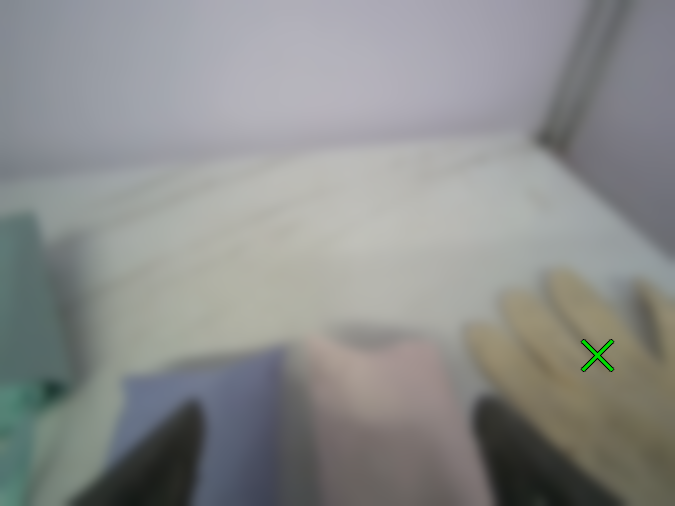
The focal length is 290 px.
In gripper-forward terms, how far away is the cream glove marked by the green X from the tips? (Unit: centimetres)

6.1 centimeters.

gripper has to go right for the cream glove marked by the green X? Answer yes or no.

Yes.

